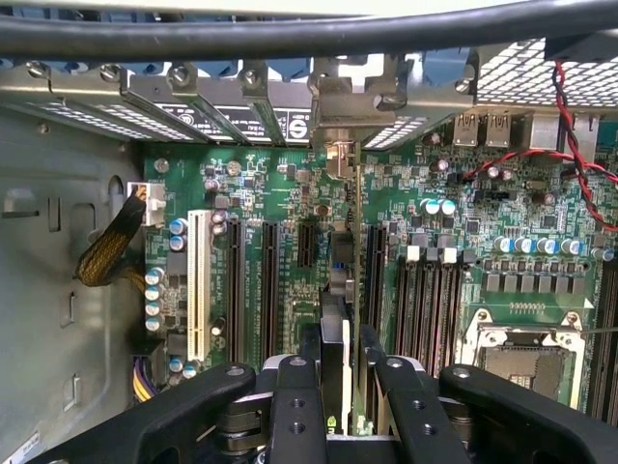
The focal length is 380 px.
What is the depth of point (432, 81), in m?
0.10
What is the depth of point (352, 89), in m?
0.11
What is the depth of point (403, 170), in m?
0.22
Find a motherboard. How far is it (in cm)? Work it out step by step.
Location: (481, 268)
Edge pixels: (146, 249), (602, 277)
Size in the image = sqrt((602 - 146)^2 + (277 - 249)^2) = 457 px
Real size ≈ 27.4 cm
Depth = focal length * real size / size in the image = 380 * 27.4 / 457 = 22.8 cm
